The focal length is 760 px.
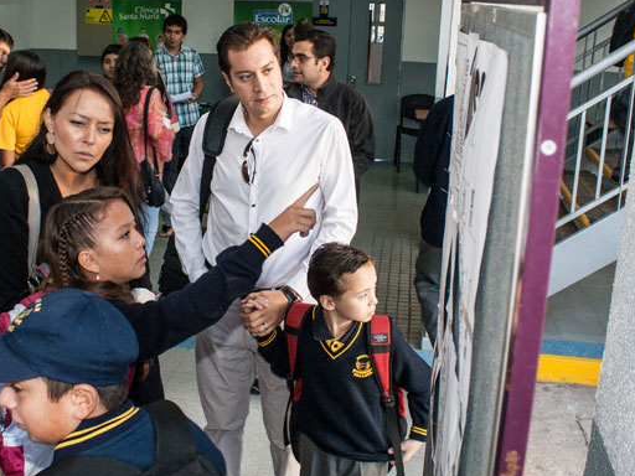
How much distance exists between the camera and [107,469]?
133cm

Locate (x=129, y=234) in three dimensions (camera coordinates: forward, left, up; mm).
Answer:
(2202, 557, 9)

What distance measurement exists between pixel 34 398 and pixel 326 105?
12.5ft

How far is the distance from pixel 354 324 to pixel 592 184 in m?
5.93

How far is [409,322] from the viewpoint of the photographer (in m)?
5.28

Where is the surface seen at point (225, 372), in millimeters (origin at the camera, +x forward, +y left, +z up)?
(2883, 354, -513)

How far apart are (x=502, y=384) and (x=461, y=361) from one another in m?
0.27

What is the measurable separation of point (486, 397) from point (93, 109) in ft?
6.88

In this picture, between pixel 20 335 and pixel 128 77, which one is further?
pixel 128 77

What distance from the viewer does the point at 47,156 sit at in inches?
99.3

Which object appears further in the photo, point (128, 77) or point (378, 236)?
point (378, 236)

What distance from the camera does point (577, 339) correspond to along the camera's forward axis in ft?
17.2

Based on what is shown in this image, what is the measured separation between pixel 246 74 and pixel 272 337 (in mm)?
940

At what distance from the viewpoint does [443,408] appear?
1.13m

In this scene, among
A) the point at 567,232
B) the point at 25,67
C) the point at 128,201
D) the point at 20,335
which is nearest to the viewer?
the point at 20,335

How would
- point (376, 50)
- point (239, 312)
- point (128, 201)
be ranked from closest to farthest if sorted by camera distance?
1. point (128, 201)
2. point (239, 312)
3. point (376, 50)

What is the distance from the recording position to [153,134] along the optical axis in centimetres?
531

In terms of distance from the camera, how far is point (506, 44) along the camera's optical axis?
2.29 feet

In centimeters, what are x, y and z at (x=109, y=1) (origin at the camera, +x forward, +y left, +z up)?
(1214, 344, 392)

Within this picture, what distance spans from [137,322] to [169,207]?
14.5ft

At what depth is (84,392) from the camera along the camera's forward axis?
148 centimetres

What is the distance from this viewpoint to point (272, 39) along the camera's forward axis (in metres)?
2.75

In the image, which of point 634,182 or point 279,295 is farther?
point 279,295
